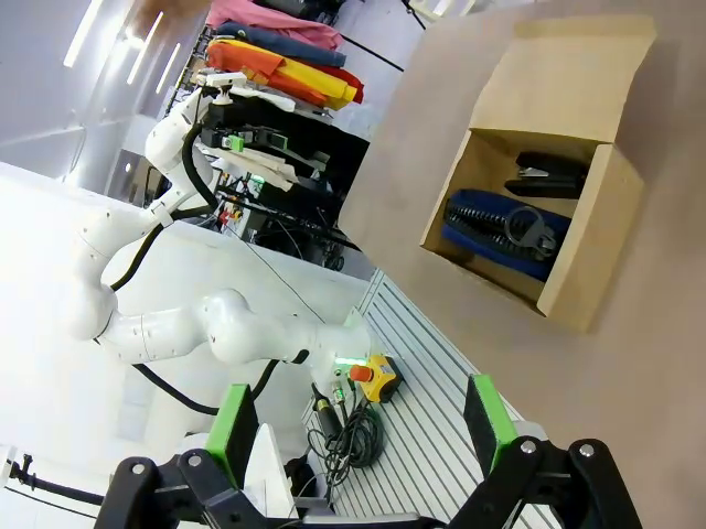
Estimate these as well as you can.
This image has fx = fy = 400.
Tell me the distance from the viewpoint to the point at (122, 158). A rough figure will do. Around 19 ft.
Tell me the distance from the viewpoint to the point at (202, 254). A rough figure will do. It's about 6 ft away.
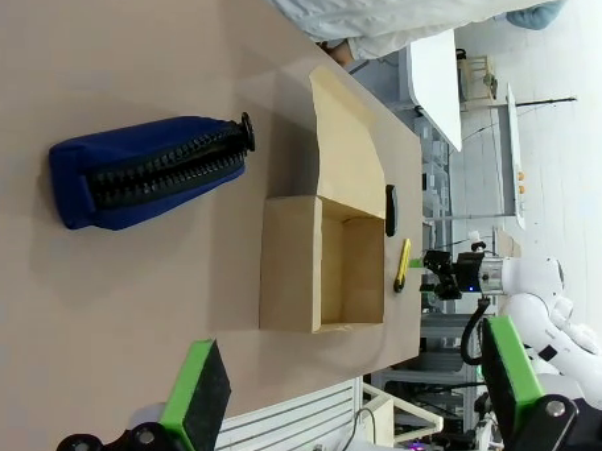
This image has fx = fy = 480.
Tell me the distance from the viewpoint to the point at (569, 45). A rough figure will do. Around 13 ft.
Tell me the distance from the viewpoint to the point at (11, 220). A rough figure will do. It's about 1 ft away.
